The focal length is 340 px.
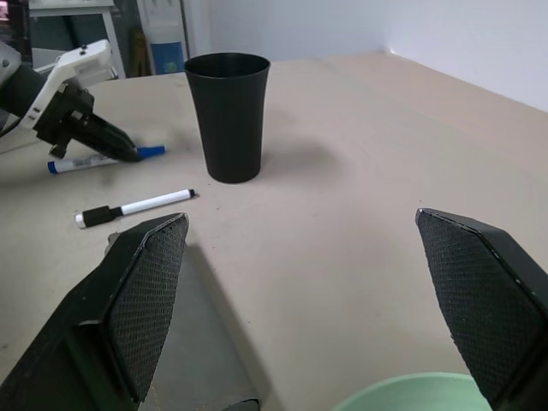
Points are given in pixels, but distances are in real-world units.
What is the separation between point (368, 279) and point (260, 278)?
0.081 m

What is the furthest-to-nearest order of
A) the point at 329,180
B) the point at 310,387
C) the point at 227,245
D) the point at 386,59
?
the point at 386,59 → the point at 329,180 → the point at 227,245 → the point at 310,387

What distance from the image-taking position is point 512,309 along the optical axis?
0.062 m

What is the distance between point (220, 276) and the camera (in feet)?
0.846

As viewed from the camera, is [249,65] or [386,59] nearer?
[249,65]

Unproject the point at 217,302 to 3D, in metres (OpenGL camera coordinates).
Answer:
(-0.037, -0.068, -0.237)

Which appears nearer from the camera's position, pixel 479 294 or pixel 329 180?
pixel 479 294

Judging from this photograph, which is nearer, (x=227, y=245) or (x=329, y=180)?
(x=227, y=245)

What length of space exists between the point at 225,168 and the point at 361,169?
15.2cm

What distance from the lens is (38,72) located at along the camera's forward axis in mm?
327

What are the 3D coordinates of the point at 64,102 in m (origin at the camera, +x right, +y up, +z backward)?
(-0.197, 0.099, -0.322)

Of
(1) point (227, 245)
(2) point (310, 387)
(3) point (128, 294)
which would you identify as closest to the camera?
(3) point (128, 294)

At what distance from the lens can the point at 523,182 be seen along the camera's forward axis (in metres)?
0.358

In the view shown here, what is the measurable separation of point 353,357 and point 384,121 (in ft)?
1.238

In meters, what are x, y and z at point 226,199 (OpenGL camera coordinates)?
(-0.043, 0.007, -0.340)

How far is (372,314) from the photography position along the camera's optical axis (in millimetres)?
230

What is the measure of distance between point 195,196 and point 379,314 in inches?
8.09

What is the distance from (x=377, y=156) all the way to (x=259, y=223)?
0.184 m

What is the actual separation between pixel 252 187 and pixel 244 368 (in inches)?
7.73

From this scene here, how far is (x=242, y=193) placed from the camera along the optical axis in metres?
0.346

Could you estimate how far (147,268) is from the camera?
0.072 meters

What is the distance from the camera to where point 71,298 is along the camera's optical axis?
0.198 feet

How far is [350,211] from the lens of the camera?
12.63 inches
